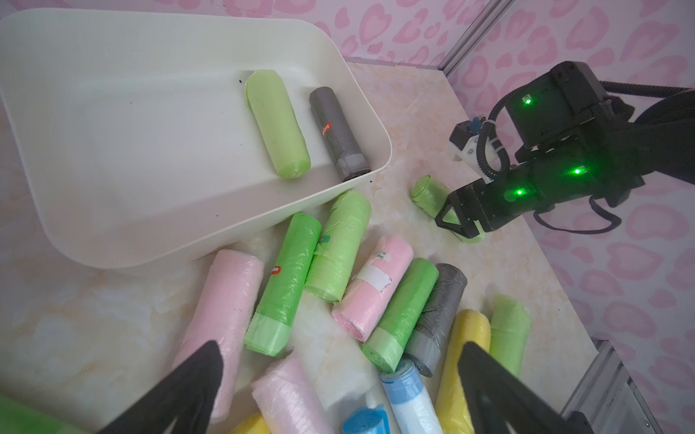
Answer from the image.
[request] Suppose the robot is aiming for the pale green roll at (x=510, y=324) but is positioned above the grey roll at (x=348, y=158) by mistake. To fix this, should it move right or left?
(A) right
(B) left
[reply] A
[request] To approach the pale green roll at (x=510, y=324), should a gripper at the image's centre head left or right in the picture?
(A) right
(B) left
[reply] A
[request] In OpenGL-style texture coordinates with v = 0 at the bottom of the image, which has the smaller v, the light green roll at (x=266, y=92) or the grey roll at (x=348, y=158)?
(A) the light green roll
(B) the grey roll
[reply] B
